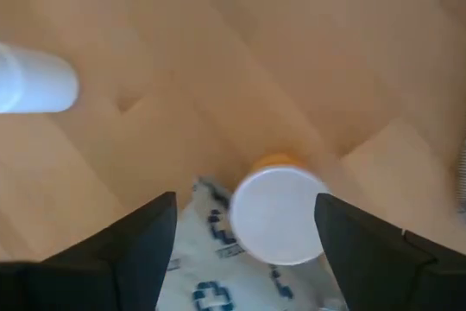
### How far left or right, up or down, and forward or back must the fingertips move to reach the orange vial at pixel (x=277, y=214)?
About 1.3 cm to the right, 0.8 cm down and 0.5 cm forward.

